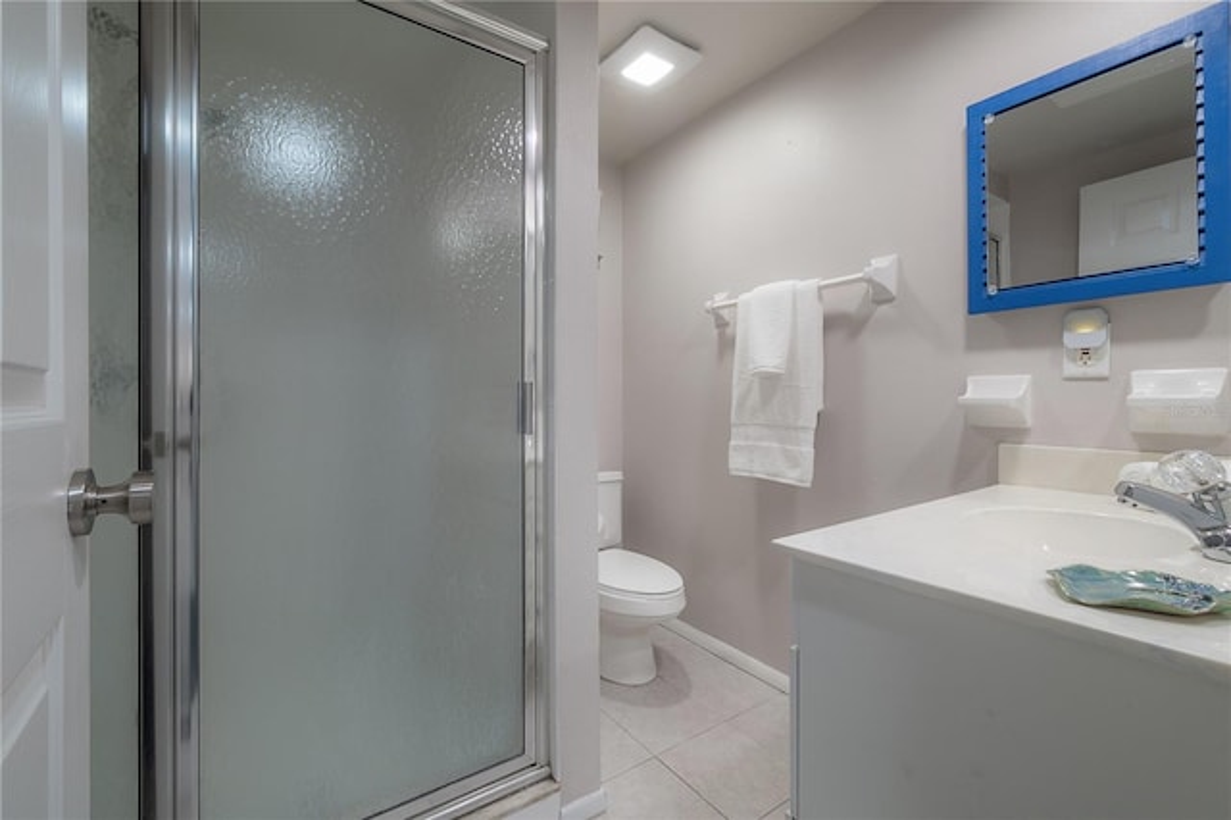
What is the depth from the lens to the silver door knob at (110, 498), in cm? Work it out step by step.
Opposite edges: (65, 502), (153, 502)
True size parallel to the image plane ≈ 8.8 cm
Size in pixels = 153 - 65 = 88 px
Focal length ≈ 500 px
Distance = focal length · true size / size in pixels = 500 · 8.8 / 88 = 50.0 cm
